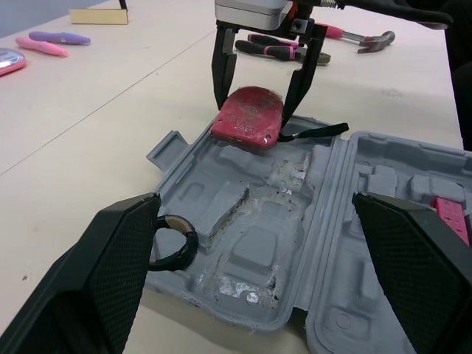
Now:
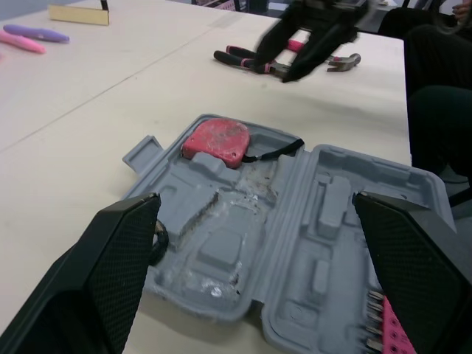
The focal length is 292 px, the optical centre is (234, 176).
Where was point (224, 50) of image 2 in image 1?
[246, 39]
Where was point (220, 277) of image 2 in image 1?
[256, 281]
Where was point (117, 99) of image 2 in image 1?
[140, 97]
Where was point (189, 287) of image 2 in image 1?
[223, 292]
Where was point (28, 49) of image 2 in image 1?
[51, 54]
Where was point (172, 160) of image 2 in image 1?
[198, 155]
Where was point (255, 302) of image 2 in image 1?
[297, 309]
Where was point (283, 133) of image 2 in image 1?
[316, 122]
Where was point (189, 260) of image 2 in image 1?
[221, 263]
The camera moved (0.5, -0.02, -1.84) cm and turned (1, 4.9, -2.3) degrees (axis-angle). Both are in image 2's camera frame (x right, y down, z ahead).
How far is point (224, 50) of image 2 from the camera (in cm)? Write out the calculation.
In image 1: (246, 39)
Lens distortion: small
Without the rotation = (246, 39) rotated by (-1, -4.9, 2.3) degrees = (226, 45)
Parallax in y = 45 − 50 = -5 px, too small to triangulate
Depth ≈ 54.3 cm
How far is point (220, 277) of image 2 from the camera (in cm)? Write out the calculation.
In image 1: (256, 281)
Lens distortion: small
Without the rotation = (256, 281) rotated by (-1, -4.9, 2.3) degrees = (227, 287)
Parallax in y = 287 − 277 = 10 px
Pixels from centre = 287 − 176 = 111 px
Depth = (focal length × move down − pixels from centre × move ahead) ÷ parallax = (292 × (-0.02) − 111 × (-1.84)) ÷ 10 = (-5.84 − (-204.24)) ÷ 10 = 198.4 ÷ 10 = 19.8 cm
